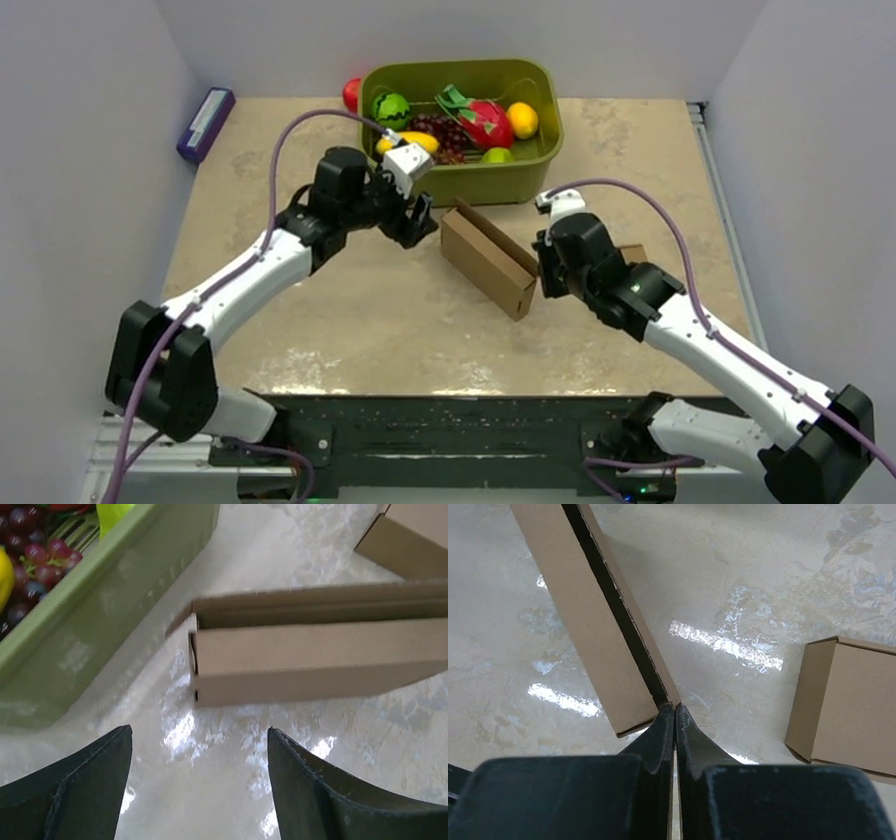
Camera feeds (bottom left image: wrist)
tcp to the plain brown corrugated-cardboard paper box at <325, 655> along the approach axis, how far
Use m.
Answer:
Ignoring sideways offset, the plain brown corrugated-cardboard paper box at <325, 655> is ahead of the fingertips along the gripper's axis by 0.067m.
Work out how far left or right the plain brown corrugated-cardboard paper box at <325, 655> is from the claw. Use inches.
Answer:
To be in line with the plain brown corrugated-cardboard paper box at <325, 655>, the fingertips should slide 3.1in to the right.
